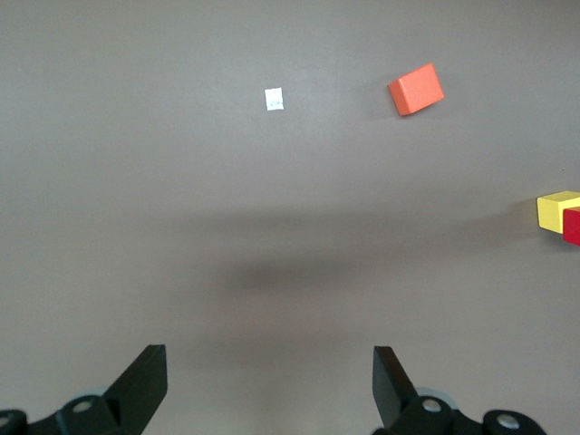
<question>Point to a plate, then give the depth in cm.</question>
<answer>There isn't a plate in this view.</answer>
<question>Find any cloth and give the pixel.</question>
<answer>I can't find the cloth in this picture.</answer>
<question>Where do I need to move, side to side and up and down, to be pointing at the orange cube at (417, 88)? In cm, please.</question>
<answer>right 18.1 cm, up 21.7 cm</answer>
